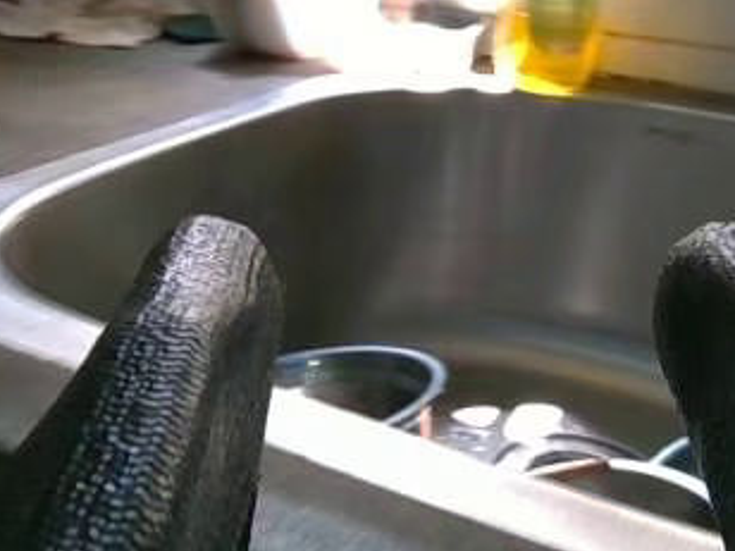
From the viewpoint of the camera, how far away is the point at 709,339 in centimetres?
9.3

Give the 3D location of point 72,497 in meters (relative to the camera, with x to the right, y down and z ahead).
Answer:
(-0.018, 0.013, 0.060)

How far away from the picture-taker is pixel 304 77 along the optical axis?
67.4 centimetres

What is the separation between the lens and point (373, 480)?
24.0 cm

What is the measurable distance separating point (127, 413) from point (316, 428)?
19.7 cm

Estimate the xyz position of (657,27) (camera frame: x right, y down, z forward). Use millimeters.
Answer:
(210, -179, 683)

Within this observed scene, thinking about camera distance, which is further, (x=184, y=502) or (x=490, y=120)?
(x=490, y=120)

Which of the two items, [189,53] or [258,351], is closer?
[258,351]

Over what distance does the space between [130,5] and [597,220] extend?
18.05 inches

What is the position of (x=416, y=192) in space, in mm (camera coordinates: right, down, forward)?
(35, -59, 680)

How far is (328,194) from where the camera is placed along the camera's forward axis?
0.64 m

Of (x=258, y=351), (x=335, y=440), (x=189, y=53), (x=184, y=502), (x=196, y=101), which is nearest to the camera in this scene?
(x=184, y=502)

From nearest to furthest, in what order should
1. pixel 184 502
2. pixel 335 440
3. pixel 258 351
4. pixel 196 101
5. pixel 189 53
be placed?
pixel 184 502
pixel 258 351
pixel 335 440
pixel 196 101
pixel 189 53

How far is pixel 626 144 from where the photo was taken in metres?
0.66

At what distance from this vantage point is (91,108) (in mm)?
573

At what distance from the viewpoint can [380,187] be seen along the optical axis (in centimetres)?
66.6

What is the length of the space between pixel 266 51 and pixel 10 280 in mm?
416

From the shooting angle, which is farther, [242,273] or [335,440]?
[335,440]

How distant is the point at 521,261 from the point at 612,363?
9.6 cm

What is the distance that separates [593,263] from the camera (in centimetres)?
68.6

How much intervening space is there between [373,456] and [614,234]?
1.522 ft

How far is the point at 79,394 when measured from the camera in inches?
2.73

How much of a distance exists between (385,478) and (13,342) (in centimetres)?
12.9
